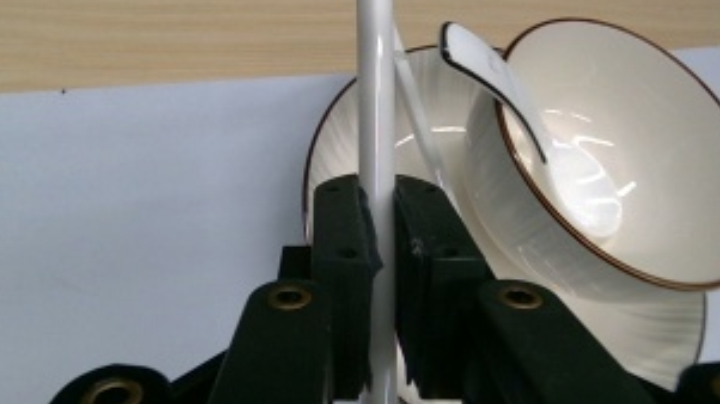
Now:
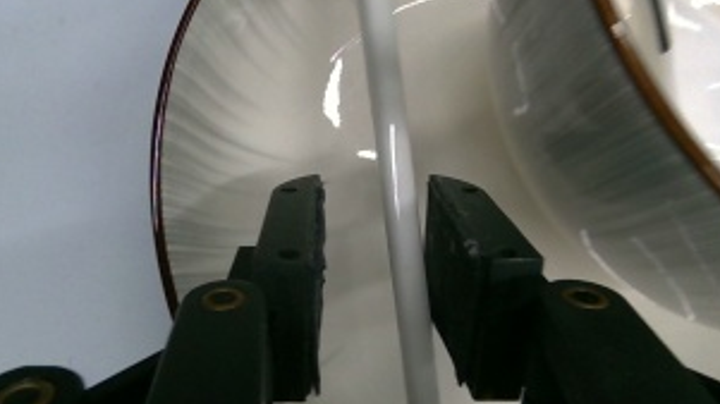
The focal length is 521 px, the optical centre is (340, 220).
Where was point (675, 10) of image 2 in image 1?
[558, 142]
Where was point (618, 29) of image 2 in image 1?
[517, 155]
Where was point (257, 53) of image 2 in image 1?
[345, 155]
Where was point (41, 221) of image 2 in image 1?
[222, 240]
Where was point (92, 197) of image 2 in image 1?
[248, 229]
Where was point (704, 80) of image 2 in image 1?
[573, 177]
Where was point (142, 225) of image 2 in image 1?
[275, 246]
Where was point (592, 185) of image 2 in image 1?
[514, 219]
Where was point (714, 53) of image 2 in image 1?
[581, 164]
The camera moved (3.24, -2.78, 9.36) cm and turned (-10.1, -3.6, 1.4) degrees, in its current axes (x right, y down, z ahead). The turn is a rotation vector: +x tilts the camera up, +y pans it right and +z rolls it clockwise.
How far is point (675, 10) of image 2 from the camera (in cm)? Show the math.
Match in image 1: (558, 142)
Lens distortion: small
With the camera's turn undone = (558, 142) rotated by (10.1, 3.6, -1.4) degrees = (605, 34)
Disparity in x = 605 - 675 = -70 px
Pixels from centre = 605 - 340 = 265 px
Depth = (focal length * move right - pixels from centre * move ahead) / disparity = (521 * 3.24 - 265 * 9.36) / (-70) = (1688.04 - 2480.4) / (-70) = -792.36 / (-70) = 11.3 cm
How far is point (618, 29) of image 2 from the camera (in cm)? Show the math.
Match in image 1: (517, 155)
Lens distortion: small
With the camera's turn undone = (517, 155) rotated by (10.1, 3.6, -1.4) degrees = (560, 51)
Disparity in x = 560 - 618 = -58 px
Pixels from centre = 560 - 340 = 220 px
Depth = (focal length * move right - pixels from centre * move ahead) / disparity = (521 * 3.24 - 220 * 9.36) / (-58) = (1688.04 - 2059.2) / (-58) = -371.16 / (-58) = 6.4 cm
